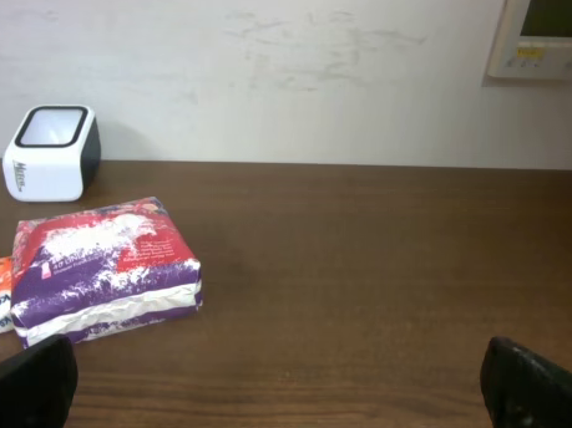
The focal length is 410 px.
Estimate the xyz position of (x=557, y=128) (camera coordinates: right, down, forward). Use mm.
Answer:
(402, -127, 605)

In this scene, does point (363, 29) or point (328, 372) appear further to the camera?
point (363, 29)

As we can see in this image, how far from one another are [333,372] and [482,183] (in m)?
0.418

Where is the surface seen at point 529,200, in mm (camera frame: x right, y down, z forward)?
(325, -18, 549)

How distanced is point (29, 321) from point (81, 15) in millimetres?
415

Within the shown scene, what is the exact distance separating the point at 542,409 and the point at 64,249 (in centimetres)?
31.5

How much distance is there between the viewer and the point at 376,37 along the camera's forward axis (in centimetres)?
53.2

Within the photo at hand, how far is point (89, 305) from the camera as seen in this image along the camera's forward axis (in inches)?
11.18

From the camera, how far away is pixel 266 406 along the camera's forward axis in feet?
0.877

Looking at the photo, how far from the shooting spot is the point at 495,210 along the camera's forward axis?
52.0 centimetres

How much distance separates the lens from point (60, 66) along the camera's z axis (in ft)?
1.758

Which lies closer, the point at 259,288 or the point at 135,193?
the point at 259,288

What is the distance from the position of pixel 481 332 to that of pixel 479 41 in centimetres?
39.5

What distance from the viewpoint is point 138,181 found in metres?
0.548

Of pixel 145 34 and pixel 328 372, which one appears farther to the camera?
pixel 145 34

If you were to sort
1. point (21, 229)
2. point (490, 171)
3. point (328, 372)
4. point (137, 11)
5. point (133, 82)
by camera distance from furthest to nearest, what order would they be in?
point (490, 171) > point (133, 82) > point (137, 11) > point (21, 229) > point (328, 372)

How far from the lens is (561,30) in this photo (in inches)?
20.65

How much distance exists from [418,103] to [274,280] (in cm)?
35.7

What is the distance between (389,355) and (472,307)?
0.335ft

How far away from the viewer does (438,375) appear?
11.71 inches

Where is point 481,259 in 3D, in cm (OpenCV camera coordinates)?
(20.3, 4.7, 42.5)

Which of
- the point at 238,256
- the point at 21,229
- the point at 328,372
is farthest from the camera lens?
the point at 238,256

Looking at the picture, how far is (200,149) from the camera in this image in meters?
0.606
